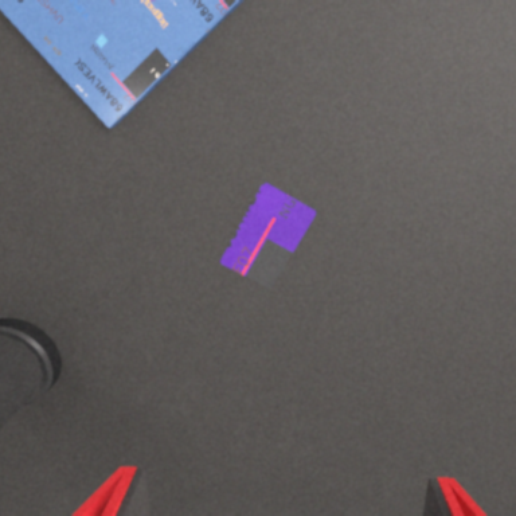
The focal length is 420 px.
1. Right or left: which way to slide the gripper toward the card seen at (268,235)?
The answer is left.
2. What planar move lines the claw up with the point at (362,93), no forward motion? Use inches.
2.2 inches right and 4.0 inches up to line up with the point at (362,93).
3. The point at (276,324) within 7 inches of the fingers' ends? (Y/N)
N.
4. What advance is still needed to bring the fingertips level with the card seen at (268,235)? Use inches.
11.4 inches along the approach axis.
